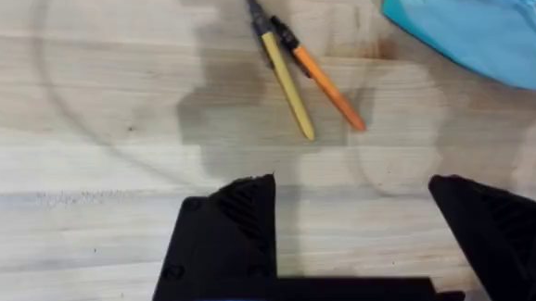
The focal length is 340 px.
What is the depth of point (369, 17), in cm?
31.3
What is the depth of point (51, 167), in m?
0.306
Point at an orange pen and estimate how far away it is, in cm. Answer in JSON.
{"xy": [289, 40], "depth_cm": 29.8}
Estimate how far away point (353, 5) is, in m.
0.306
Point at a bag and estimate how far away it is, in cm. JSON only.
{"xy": [487, 26], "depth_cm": 27.0}
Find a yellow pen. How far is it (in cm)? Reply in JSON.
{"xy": [262, 26], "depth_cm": 28.9}
